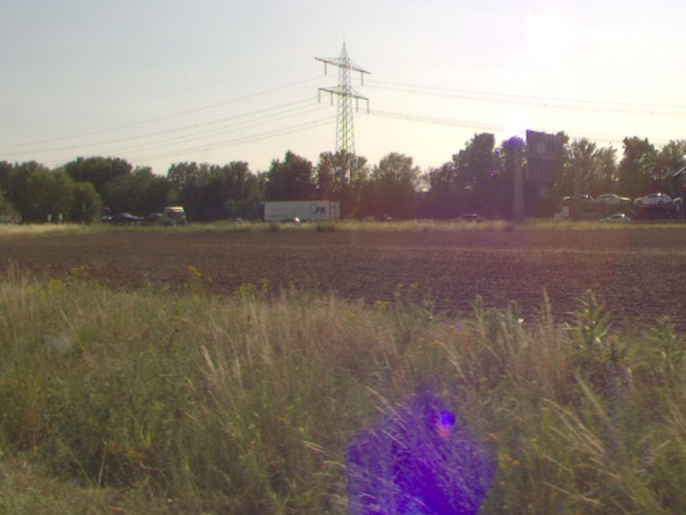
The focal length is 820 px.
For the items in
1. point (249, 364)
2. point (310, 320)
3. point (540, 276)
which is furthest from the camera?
point (540, 276)

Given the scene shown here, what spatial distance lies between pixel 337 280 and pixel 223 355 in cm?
860

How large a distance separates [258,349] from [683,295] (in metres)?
7.70

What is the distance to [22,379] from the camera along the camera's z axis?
694 cm

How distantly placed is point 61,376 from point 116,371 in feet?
1.48

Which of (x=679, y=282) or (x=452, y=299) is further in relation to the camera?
(x=679, y=282)

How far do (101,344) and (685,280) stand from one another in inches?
392

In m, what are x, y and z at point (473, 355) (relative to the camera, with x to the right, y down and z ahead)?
(0.99, 0.71, 6.12)

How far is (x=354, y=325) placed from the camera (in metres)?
7.26

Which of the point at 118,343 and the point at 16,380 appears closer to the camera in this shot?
the point at 16,380

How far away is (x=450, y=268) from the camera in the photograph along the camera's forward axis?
716 inches

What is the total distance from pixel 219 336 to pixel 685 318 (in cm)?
561

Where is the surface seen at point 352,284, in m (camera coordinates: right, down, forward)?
(0.22, 0.47, 15.15)

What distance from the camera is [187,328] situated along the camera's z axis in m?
8.32

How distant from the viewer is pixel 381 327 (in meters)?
7.43

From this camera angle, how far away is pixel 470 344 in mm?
6984

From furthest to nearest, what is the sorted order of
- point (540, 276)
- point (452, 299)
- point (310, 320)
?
1. point (540, 276)
2. point (452, 299)
3. point (310, 320)

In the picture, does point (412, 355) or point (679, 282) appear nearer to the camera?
point (412, 355)

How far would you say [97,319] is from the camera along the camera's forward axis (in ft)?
31.5

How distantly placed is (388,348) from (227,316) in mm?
2549

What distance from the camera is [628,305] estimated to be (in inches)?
430

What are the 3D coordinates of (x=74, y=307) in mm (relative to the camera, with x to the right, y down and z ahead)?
(-3097, 549, 10343)

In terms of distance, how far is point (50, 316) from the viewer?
10102mm
